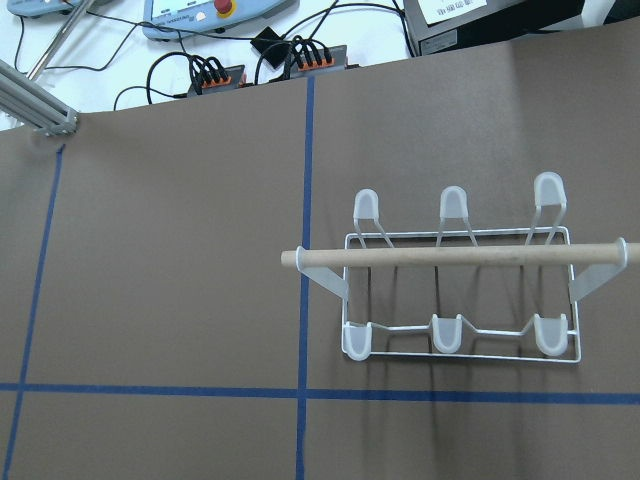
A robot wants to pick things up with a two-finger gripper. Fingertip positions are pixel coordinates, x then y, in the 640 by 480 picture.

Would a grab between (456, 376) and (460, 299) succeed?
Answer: Yes

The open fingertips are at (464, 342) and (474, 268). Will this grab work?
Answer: No

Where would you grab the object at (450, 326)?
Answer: [[420, 337], [477, 336]]

